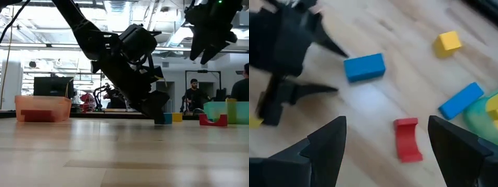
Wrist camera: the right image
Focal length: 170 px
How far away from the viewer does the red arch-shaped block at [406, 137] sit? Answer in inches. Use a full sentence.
The camera is separated from the red arch-shaped block at [406, 137] by 10.1 in.

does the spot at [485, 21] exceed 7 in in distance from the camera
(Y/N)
Y

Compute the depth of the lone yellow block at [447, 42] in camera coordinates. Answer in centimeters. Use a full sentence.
The lone yellow block at [447, 42] sits 27.7 cm from the camera.

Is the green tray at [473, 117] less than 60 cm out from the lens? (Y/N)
Y

